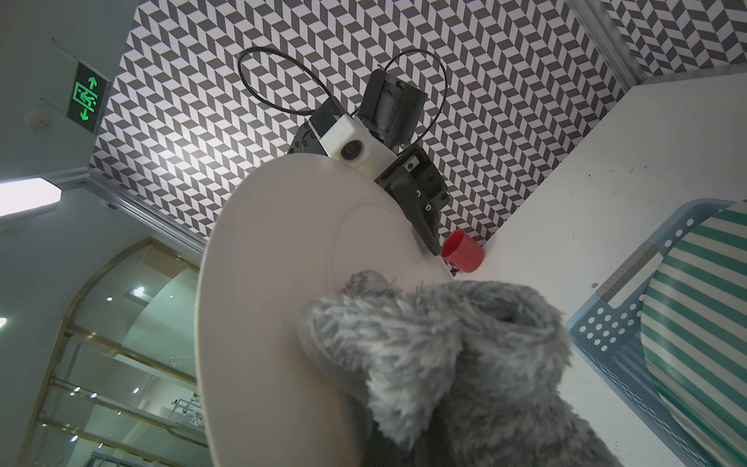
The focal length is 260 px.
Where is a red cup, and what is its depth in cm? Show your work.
Location: (462, 252)
Edges: (446, 238), (477, 267)
Size in pixels = √((477 - 446)² + (267 - 238)²) = 42 px
True size ≈ 10.9 cm
Depth = focal length · true size / size in pixels = 260 · 10.9 / 42 = 67.5 cm
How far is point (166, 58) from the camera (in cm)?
55.8
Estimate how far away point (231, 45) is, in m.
0.553
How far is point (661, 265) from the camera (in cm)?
31.4
